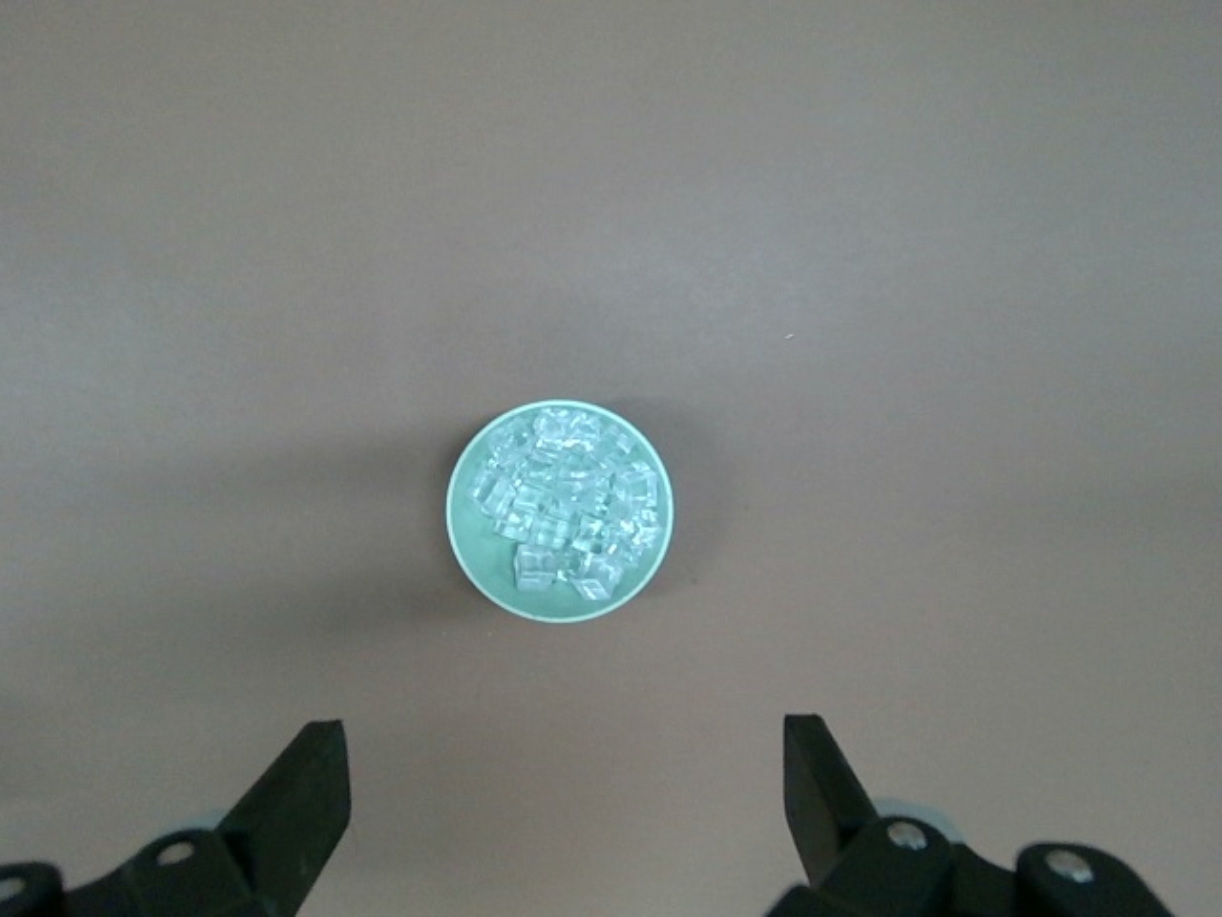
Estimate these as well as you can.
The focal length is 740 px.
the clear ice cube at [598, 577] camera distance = 45.9cm
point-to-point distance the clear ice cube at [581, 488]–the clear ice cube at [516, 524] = 4.5cm
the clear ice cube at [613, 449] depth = 45.3cm
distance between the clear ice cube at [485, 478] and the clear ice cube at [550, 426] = 5.0cm
